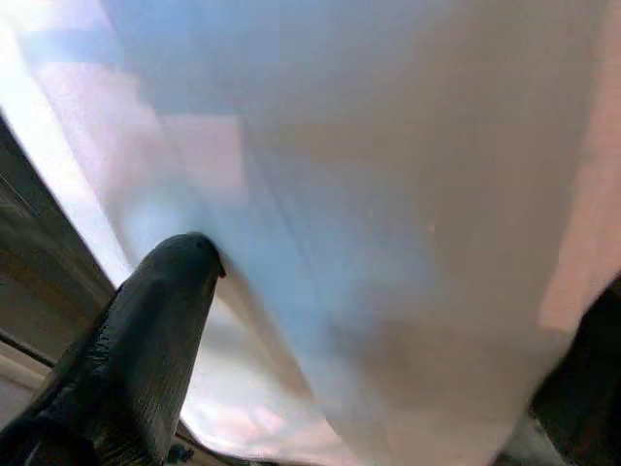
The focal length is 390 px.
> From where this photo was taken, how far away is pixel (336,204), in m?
0.072 m
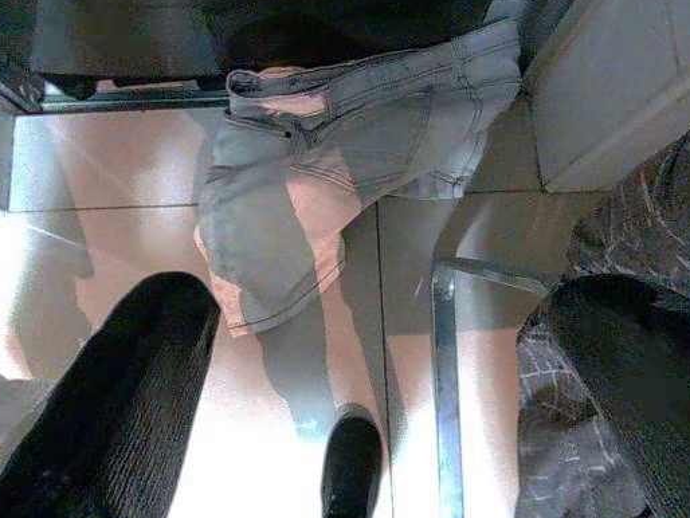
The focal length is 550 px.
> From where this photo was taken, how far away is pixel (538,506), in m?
0.275 m
